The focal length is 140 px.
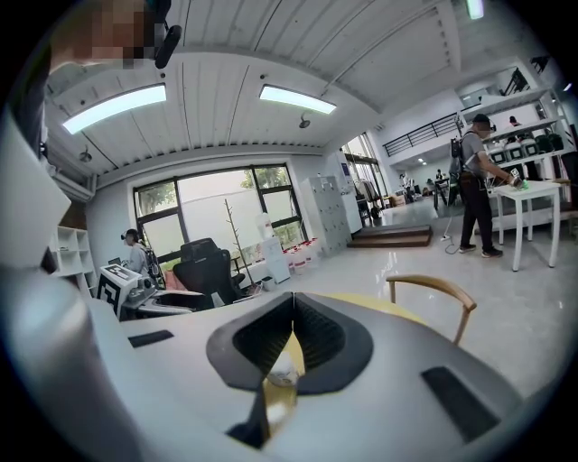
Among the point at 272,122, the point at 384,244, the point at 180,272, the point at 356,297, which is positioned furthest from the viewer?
the point at 384,244

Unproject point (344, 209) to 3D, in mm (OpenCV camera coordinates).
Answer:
(1337, -442, 3400)

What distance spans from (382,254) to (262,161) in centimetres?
335.6

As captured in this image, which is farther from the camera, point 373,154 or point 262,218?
point 373,154

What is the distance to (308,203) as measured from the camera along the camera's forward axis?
3.201 m

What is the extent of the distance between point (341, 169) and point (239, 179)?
332.1 centimetres

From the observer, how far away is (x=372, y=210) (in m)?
4.394

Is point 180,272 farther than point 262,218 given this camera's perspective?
No

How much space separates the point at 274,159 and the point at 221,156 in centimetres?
126.5

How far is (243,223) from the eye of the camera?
296.3 centimetres

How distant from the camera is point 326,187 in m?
3.177

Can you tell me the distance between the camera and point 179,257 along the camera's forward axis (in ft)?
7.307

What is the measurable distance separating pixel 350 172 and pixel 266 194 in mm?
3271

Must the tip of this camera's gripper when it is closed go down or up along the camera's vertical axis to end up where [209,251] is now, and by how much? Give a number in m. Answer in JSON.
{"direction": "down", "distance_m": 0.168}

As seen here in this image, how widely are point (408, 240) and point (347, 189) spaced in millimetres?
2260

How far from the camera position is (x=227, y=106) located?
150.0 cm

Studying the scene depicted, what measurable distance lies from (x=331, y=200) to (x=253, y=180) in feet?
6.443

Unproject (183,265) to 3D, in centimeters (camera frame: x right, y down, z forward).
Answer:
(-93.1, 33.3, 95.8)

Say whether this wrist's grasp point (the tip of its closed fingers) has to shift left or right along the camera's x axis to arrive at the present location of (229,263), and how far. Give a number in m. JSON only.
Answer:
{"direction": "left", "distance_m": 0.611}

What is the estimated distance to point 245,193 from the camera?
3.031 metres

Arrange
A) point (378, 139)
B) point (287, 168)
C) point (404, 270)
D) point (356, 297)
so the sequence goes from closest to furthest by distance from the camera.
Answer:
1. point (356, 297)
2. point (404, 270)
3. point (287, 168)
4. point (378, 139)

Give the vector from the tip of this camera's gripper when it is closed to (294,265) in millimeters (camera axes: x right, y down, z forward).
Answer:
(44, 727, 2553)

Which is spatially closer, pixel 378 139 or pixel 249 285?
pixel 249 285

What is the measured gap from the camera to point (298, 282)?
229.4 centimetres

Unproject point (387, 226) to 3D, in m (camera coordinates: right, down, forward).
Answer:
(2.394, 0.005, 3.043)

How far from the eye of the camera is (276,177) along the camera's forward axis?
11.359 feet

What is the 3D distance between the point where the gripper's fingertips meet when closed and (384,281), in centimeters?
196.2
